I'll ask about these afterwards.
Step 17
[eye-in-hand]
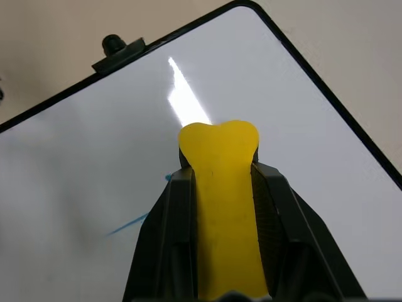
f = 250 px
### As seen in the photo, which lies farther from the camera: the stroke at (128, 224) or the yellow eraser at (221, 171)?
the stroke

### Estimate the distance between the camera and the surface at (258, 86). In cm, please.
roughly 13.6 centimetres

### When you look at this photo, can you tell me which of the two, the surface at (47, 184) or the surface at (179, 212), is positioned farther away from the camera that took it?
the surface at (47, 184)

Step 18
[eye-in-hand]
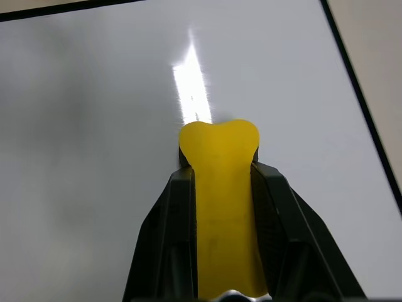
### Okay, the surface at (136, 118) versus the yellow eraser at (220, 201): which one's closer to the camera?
the yellow eraser at (220, 201)

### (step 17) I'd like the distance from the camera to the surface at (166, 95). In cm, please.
roughly 13.6 centimetres

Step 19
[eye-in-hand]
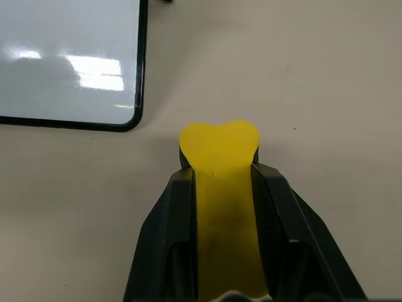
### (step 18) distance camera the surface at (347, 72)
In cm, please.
roughly 13.9 centimetres

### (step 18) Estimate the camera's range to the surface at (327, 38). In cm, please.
roughly 14.1 centimetres

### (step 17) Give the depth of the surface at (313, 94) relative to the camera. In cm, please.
roughly 13.4 centimetres

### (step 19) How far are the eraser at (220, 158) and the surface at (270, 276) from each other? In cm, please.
roughly 4.4 centimetres

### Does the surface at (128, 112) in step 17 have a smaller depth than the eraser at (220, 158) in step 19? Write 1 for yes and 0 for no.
0

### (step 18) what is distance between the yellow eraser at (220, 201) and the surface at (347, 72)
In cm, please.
roughly 11.1 centimetres

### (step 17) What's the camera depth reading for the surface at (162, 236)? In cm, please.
roughly 6.3 centimetres

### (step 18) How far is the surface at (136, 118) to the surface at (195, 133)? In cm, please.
roughly 3.9 centimetres

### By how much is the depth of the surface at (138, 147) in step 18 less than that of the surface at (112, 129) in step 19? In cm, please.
2.1 centimetres

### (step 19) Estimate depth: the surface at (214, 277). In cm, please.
roughly 7.7 centimetres

